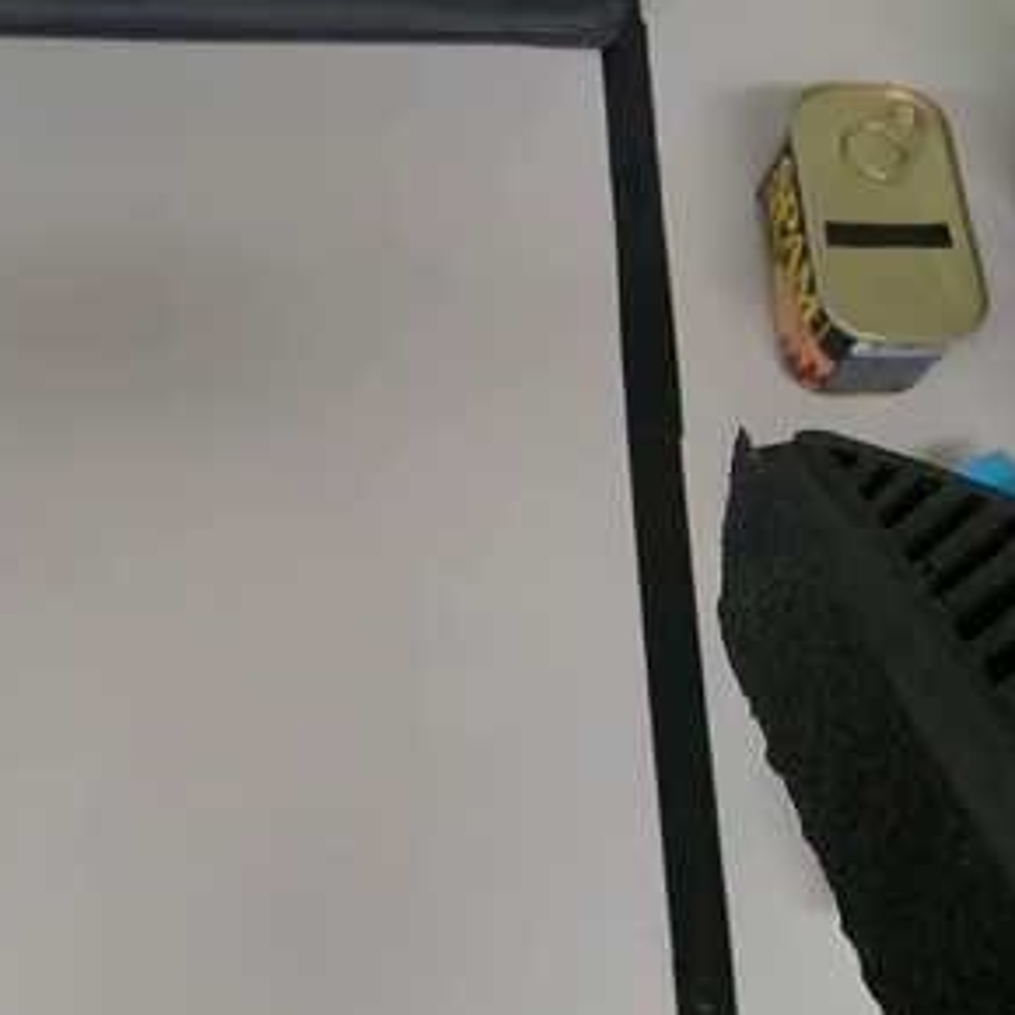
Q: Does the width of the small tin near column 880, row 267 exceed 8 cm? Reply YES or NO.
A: NO
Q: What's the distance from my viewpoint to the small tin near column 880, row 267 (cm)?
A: 45.1 cm
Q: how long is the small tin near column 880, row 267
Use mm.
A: 109 mm
